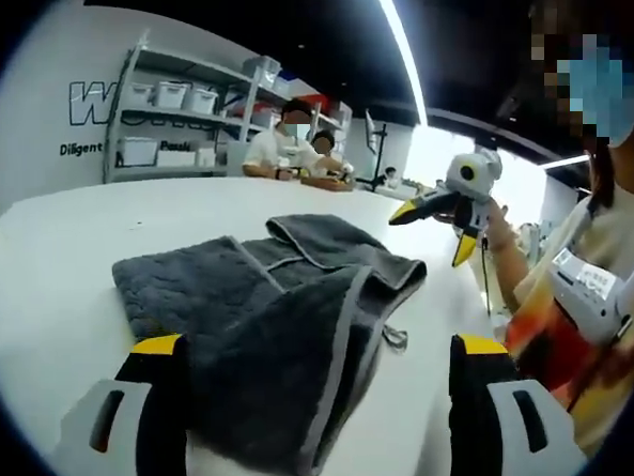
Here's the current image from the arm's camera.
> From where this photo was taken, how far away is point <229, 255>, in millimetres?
Depth: 262 millimetres.
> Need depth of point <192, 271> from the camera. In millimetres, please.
Looks like 211 millimetres.
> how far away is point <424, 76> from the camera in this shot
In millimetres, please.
Its depth is about 2907 millimetres.
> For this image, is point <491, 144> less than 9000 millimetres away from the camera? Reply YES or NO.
YES
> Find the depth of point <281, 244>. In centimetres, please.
Maybe 36.6 centimetres.
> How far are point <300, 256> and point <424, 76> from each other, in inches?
Straight line: 169.5 inches.
